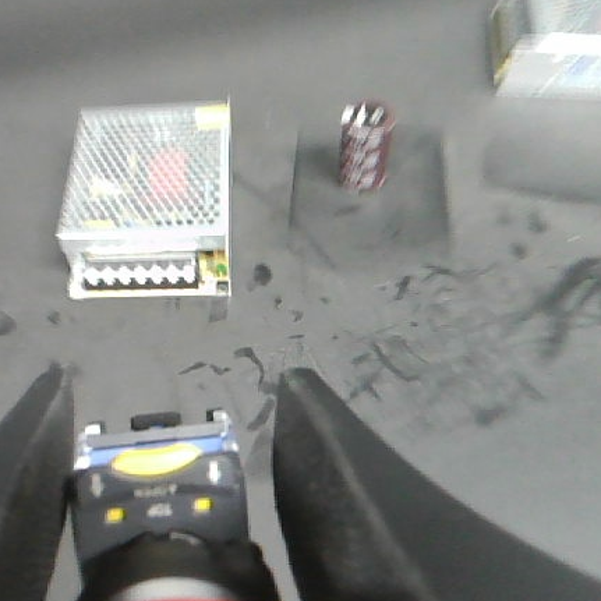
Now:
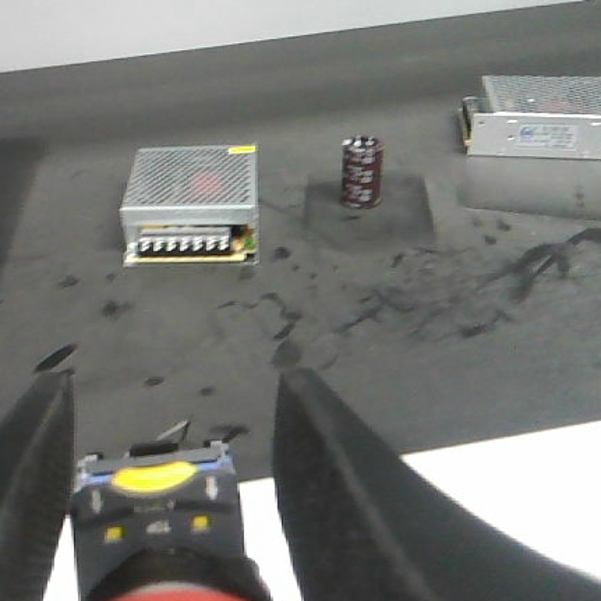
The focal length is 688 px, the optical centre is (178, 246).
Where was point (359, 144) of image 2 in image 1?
[362, 119]
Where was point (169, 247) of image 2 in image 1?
[123, 281]
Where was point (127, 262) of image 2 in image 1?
[73, 294]
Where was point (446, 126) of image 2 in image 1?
[477, 32]
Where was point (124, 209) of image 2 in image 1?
[65, 237]
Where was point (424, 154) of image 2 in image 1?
[444, 90]
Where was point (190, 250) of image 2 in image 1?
[148, 283]
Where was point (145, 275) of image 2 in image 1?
[95, 315]
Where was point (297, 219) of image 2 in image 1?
[282, 213]
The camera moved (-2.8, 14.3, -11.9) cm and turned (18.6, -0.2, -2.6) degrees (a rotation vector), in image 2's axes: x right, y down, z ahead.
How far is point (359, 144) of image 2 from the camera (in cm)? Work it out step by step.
Match in image 1: (362, 119)
Lens distortion: small
Without the rotation = (362, 119) rotated by (-18.6, 0.2, 2.6) degrees = (364, 353)
Shift in y = 353 − 144 = 209 px
Pixels from centre = 353 − 246 = 107 px
Depth = (focal length × move down − pixels from centre × move ahead) ÷ shift = (688 × 14.3 − 107 × (-11.9)) ÷ 209 = (9838.4 − (-1273.3)) ÷ 209 = 11111.7 ÷ 209 = 53.2 cm
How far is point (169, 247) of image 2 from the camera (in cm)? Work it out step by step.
Match in image 1: (123, 281)
Lens distortion: small
Without the rotation = (123, 281) rotated by (-18.6, 0.2, 2.6) degrees = (115, 514)
Shift in y = 514 − 247 = 267 px
Pixels from centre = 514 − 246 = 268 px
Depth = (focal length × move down − pixels from centre × move ahead) ÷ shift = (688 × 14.3 − 268 × (-11.9)) ÷ 267 = (9838.4 − (-3189.2)) ÷ 267 = 13027.6 ÷ 267 = 48.8 cm
